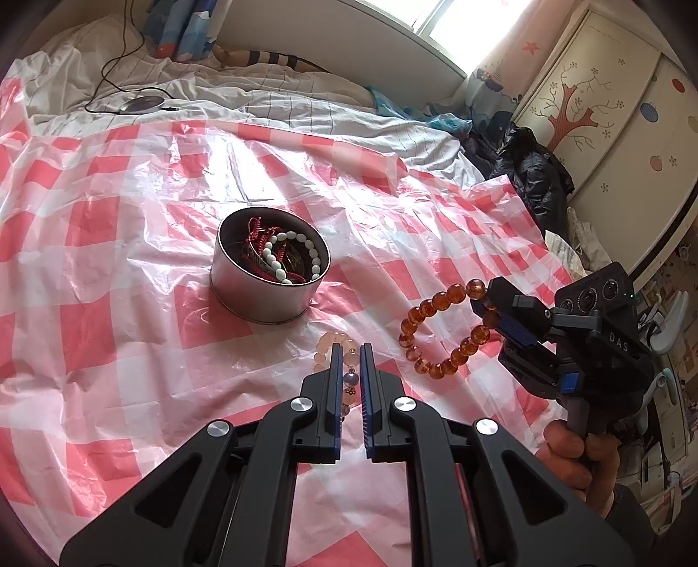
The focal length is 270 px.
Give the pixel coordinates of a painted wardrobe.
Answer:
[611,109]

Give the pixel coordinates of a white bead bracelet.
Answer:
(279, 257)

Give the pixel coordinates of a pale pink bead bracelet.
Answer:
[326,343]

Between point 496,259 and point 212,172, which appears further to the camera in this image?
point 496,259

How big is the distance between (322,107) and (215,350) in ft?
2.195

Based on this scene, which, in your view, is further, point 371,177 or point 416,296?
point 371,177

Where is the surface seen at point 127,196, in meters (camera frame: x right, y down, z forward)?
(-0.219, -0.087, 0.191)

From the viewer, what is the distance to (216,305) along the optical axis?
19.6 centimetres

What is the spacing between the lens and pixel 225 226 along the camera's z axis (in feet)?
0.661

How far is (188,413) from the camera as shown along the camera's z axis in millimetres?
137

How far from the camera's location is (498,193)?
692mm

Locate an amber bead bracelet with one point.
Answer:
(436, 331)

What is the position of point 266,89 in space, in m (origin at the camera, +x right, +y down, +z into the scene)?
(-0.223, -0.542, 0.581)

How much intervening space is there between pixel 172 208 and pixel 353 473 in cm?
28.8

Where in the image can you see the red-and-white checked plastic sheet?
(109, 227)

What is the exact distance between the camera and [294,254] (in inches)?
10.03

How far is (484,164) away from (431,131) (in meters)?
0.253

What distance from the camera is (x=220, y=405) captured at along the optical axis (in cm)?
15.1

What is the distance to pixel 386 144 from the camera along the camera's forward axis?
0.660 m

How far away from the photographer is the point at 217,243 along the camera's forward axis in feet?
0.602

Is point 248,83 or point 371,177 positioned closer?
point 371,177

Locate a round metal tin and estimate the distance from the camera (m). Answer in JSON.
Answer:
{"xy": [261, 300], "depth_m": 0.191}

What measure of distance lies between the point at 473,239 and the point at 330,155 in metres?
0.322
